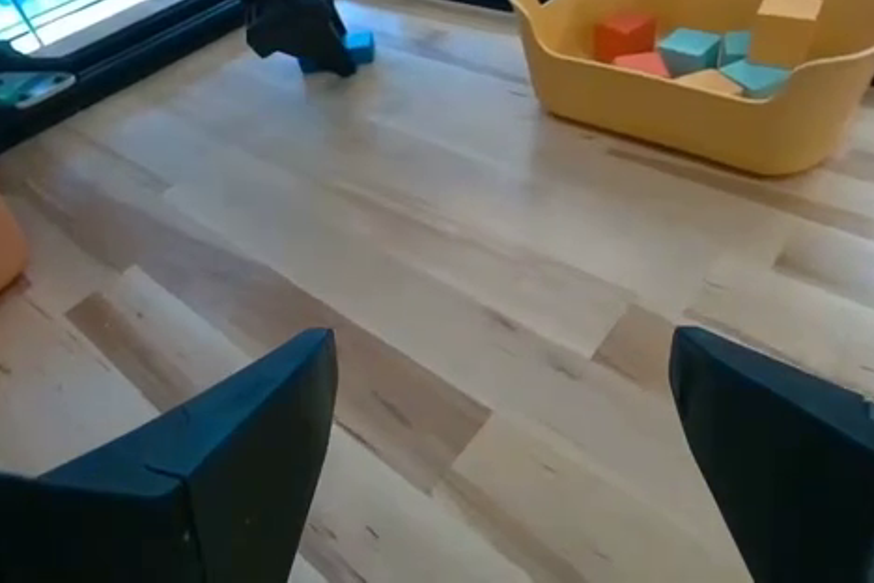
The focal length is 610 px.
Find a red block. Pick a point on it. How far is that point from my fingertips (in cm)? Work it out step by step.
Where the fingertips would meet: pixel (513, 351), depth ≈ 10.9 cm
Red block: pixel (624, 32), depth ≈ 40.9 cm
Forward = object depth − fingertip depth = 40.9 − 10.9 = 30.0 cm
Right of the fingertips ≈ 10.4 cm
Down from the fingertips ≈ -16.3 cm
Total distance = √(forward² + right² + down²) = √(30.0² + 10.4² + (-16.3)²) = 35.7 cm
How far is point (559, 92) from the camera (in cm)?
38.1
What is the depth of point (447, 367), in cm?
27.3
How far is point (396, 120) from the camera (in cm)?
42.8
